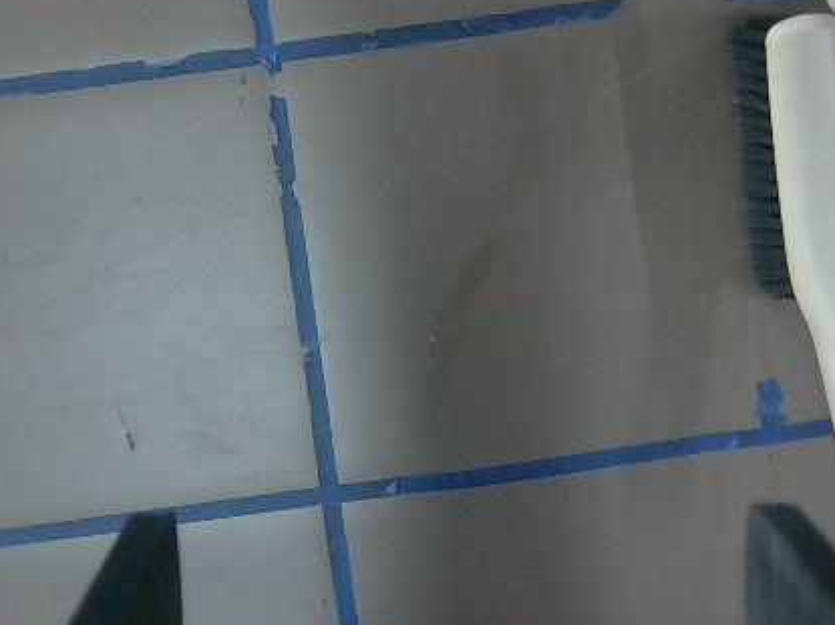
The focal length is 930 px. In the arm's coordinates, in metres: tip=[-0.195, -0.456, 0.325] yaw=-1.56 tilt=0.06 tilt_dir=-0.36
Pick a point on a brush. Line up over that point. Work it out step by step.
Brush: at (805, 218)
Going straight down, the gripper lands at: (399, 272)
Error right in the picture ≈ 0.189 m
Error up in the picture ≈ 0.029 m
Picture right, in the arm's axes = (cos(yaw), sin(yaw)) = (cos(-1.56), sin(-1.56)) = (0.011, -1.000)
Picture up, in the arm's axes = (-sin(yaw), cos(yaw)) = (1.000, 0.011)
Move = error right × picture right + error up × picture up = 0.189 × (0.011, -1.000) + 0.029 × (1.000, 0.011) = (0.031, -0.189) m
Goal = tip + move = (-0.195, -0.456) + (0.031, -0.189) = (-0.164, -0.645) m
Distance to move = √(0.031² + (-0.189)²) = 0.192 m
Lined up to begin with (within 0.02 m)? 0.192 ≥ 0.02, so no
